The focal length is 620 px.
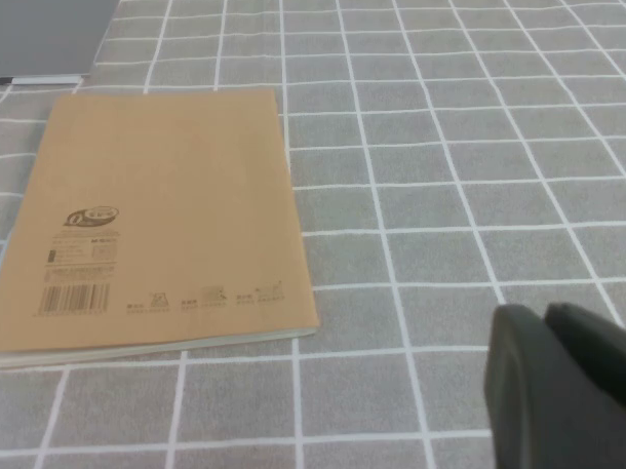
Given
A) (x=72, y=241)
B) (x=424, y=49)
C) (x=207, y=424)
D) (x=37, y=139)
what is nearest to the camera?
(x=207, y=424)

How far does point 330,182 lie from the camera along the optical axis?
0.376 m

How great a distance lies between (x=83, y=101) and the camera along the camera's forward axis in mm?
429

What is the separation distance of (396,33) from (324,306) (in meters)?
0.306

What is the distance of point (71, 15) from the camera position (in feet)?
1.699

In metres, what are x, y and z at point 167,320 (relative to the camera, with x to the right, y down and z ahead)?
(-0.068, 0.040, 0.289)

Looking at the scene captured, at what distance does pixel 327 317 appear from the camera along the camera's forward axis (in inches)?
11.63

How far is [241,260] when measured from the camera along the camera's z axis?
0.316 metres

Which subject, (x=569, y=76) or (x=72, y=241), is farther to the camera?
(x=569, y=76)

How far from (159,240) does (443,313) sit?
0.151 meters

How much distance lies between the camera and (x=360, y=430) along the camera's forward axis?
0.818ft

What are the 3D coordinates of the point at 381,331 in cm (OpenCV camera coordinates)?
(3.2, 4.5, 28.8)

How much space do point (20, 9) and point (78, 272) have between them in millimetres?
317

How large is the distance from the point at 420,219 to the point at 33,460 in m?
0.223

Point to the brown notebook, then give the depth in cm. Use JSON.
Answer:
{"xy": [163, 212], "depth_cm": 34.4}

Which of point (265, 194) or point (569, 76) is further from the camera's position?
point (569, 76)

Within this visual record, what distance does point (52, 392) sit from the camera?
0.882 ft

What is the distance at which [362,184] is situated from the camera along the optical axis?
375 millimetres
